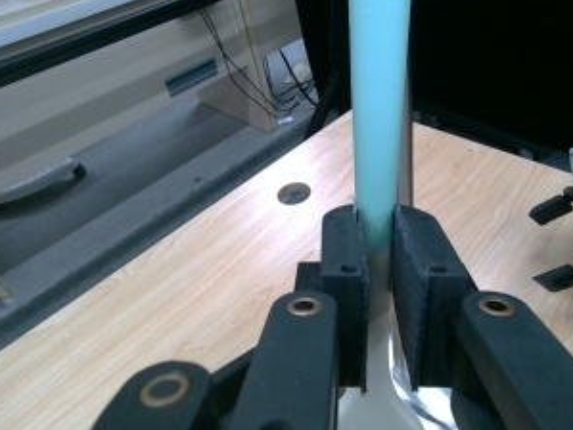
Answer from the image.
| distant one of the point at (213, 359), the point at (146, 194) | point at (146, 194) |
| measured depth of the point at (114, 329) (metres) | 0.50 |
| 3D dist the point at (213, 359) to the point at (64, 394) (metres) | 0.15 |
| point-to-point distance the point at (114, 329)–the point at (92, 219) (metres) | 1.27 |
| estimated depth of the point at (163, 85) (metres) | 1.49 |
| straight-line distance the point at (163, 85) to the point at (146, 194) (metres) | 0.44 |
| the point at (133, 244) z distance from camera (metres) | 1.50 |
